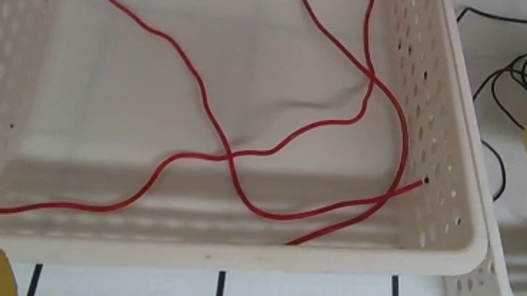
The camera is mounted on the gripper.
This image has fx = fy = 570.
**Question:** How far the fingers are from the white basket @ (70, 102)?
**Answer:** 11.6 in

